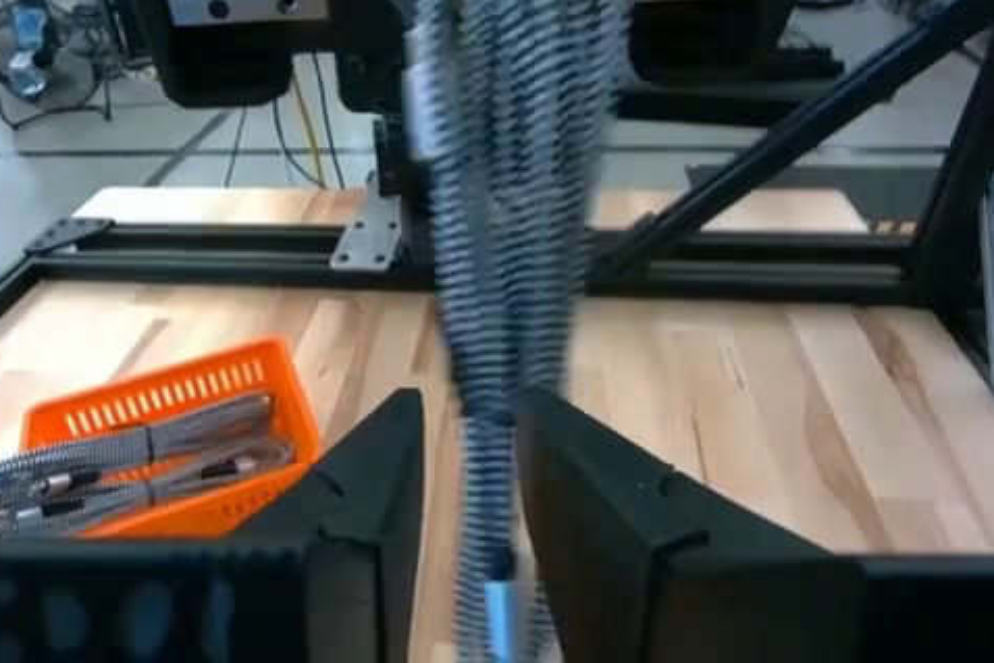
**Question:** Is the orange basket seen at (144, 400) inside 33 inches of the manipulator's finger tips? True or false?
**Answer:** True

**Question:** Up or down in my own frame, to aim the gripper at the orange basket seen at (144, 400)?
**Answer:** Down

